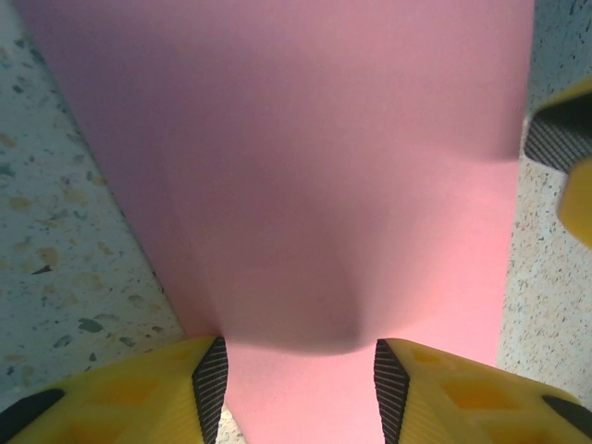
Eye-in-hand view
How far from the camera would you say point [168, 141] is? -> 76 mm
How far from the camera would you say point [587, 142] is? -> 104 mm
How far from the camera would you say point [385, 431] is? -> 86 mm
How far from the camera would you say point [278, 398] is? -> 113 mm
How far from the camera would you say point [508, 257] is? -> 163 mm
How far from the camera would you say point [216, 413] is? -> 87 mm
